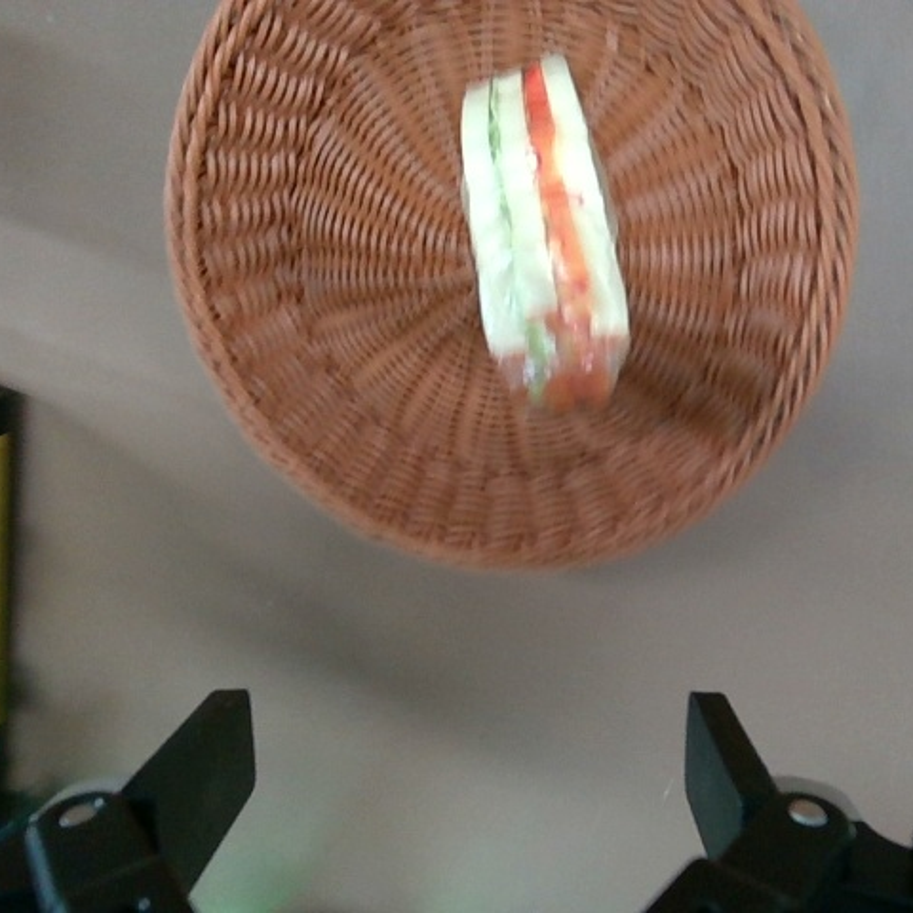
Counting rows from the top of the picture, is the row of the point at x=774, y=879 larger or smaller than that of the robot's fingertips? The row number is larger for the point at x=774, y=879.
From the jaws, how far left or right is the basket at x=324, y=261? It's 8.9 cm left.
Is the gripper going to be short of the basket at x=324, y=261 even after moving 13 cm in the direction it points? Yes.
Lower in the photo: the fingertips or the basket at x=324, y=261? The fingertips are lower in the photo.
